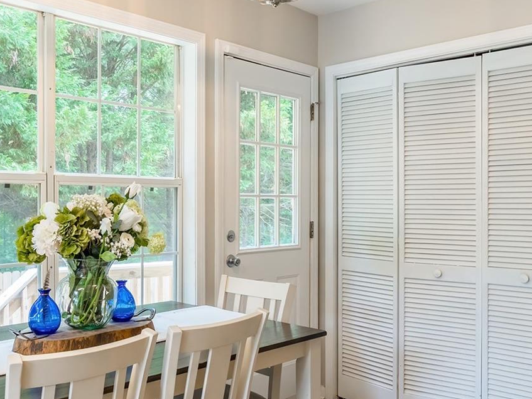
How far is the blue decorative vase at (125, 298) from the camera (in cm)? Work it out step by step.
Edge pixels: (125, 280), (119, 322)
True span ≈ 16.1 cm
Apparent span = √((125 − 119)² + (322 − 280)²) = 42 px
Focal length ≈ 570 px
Distance = focal length × true span ÷ apparent span = 570 × 16.1 ÷ 42 = 218.5 cm
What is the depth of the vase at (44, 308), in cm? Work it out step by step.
Edge pixels: (45, 286), (45, 335)
True span ≈ 16.4 cm
Apparent span = 335 − 286 = 49 px
Distance = focal length × true span ÷ apparent span = 570 × 16.4 ÷ 49 = 190.8 cm
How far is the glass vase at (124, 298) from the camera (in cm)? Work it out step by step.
Edge pixels: (125, 280), (120, 322)
True span ≈ 15.9 cm
Apparent span = √((125 − 120)² + (322 − 280)²) = 42 px
Distance = focal length × true span ÷ apparent span = 570 × 15.9 ÷ 42 = 215.8 cm
